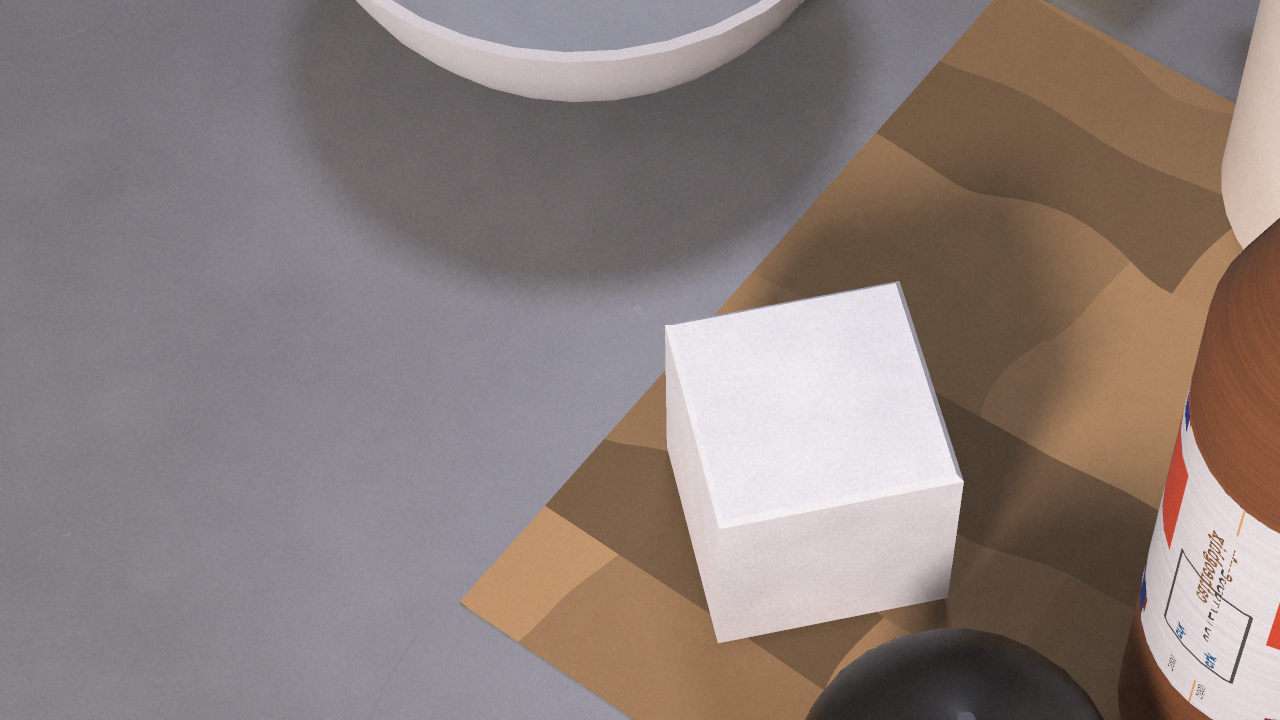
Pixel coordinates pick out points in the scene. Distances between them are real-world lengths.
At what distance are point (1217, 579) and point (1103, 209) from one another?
174mm

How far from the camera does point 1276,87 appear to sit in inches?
26.70

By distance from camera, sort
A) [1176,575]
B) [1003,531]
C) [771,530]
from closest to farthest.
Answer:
[1176,575] < [771,530] < [1003,531]

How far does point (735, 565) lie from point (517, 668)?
59 millimetres

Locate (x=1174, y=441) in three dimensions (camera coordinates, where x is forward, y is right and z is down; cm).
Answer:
(69.6, 12.1, 1.8)

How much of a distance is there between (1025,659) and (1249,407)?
89 millimetres

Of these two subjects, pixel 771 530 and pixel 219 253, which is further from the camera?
pixel 219 253

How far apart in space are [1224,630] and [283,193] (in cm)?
26.6

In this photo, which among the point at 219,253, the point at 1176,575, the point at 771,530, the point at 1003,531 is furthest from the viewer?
the point at 219,253

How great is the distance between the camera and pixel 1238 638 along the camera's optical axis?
584mm

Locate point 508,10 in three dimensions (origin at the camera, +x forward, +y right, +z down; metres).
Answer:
(0.765, -0.033, -0.087)

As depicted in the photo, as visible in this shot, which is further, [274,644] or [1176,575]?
[274,644]

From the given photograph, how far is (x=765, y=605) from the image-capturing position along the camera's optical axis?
2.160 ft

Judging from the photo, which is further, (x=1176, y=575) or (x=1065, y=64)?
(x=1065, y=64)

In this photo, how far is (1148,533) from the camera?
0.683 m

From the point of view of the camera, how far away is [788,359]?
2.126 feet

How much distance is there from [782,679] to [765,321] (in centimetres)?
7.8

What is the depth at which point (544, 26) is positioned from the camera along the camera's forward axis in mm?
762

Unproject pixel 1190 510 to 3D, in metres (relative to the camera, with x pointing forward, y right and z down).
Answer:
(0.574, 0.103, 0.028)

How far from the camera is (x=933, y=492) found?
0.633 meters

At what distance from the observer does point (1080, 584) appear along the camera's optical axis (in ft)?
2.218

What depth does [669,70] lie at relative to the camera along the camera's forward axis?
2.312ft

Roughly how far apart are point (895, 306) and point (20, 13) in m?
0.252
